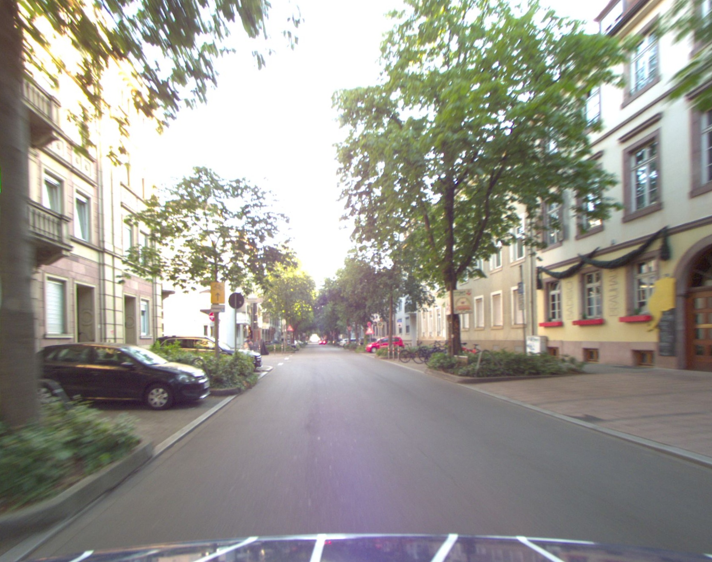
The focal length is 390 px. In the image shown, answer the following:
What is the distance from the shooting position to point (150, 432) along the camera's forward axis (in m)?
6.41

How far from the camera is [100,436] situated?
152 inches

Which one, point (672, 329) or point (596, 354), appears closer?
point (672, 329)

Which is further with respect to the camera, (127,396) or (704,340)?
(704,340)

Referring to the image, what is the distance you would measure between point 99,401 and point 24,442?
14.8 ft

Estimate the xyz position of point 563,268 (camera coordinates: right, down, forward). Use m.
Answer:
(8.99, -0.38, 18.37)

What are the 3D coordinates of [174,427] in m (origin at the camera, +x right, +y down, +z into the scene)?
(-3.50, 2.78, 6.81)

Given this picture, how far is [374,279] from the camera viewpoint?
25345 mm

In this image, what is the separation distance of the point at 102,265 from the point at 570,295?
1973cm

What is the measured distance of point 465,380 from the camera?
491 inches

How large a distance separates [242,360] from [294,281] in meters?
30.0

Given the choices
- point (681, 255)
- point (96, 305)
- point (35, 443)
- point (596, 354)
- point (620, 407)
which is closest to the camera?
point (35, 443)

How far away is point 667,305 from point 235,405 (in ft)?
44.0

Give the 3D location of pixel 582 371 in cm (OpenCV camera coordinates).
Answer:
(776, 323, 1392)

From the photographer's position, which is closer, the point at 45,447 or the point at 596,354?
the point at 45,447

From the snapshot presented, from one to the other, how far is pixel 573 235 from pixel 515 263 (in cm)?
474

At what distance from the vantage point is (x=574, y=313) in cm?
1741

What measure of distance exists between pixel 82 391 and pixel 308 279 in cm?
3637

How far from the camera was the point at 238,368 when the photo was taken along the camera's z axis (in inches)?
458

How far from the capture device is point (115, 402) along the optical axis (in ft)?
24.4

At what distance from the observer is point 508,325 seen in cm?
2293

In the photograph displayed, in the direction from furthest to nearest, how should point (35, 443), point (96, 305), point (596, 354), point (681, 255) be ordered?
point (596, 354)
point (96, 305)
point (681, 255)
point (35, 443)

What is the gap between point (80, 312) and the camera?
14.6 metres
